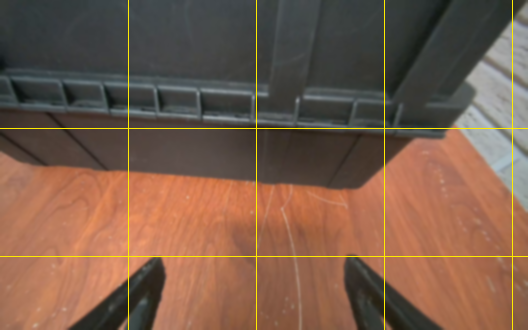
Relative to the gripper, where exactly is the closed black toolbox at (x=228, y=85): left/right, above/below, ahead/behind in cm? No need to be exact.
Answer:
left by 2; up by 8; forward by 5
